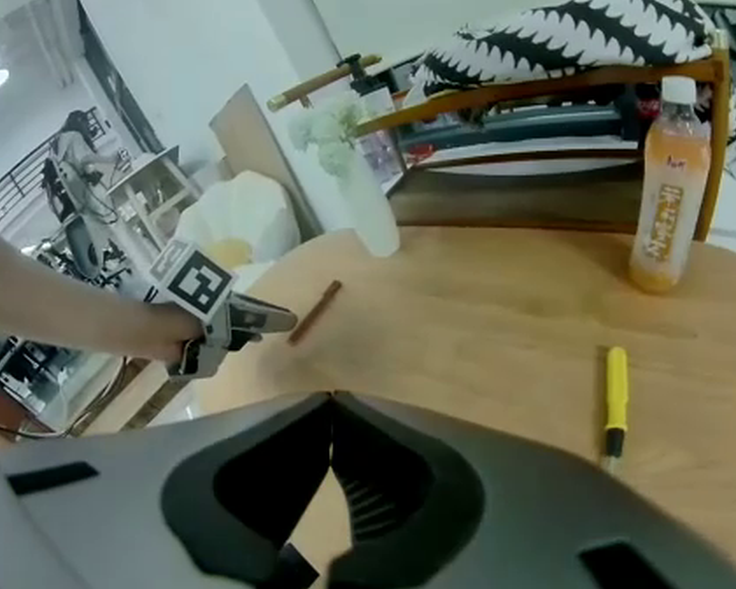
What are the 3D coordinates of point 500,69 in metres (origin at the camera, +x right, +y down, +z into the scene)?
(0.158, -0.247, 0.227)

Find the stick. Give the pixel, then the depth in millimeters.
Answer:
[318, 307], 458 millimeters

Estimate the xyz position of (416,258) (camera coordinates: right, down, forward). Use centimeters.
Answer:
(8.4, -6.1, 45.8)

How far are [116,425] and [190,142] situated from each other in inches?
82.35

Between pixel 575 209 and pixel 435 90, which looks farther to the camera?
pixel 575 209

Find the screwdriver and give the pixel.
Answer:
[615,398]

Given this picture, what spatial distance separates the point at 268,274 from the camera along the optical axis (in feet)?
2.108

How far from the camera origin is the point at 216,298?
26.3cm

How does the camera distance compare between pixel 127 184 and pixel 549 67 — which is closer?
pixel 549 67

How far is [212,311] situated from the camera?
0.857 ft

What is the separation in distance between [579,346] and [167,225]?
2.386 meters

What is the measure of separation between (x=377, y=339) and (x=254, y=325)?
6.50 inches

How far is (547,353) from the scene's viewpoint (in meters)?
0.258

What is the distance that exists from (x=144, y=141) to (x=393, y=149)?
206.98 inches

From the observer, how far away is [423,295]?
15.35 inches

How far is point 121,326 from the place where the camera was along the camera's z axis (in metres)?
0.213

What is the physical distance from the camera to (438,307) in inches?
14.32

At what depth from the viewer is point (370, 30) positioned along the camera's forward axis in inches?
25.77

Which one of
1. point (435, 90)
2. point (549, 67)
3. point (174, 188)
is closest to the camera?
point (549, 67)
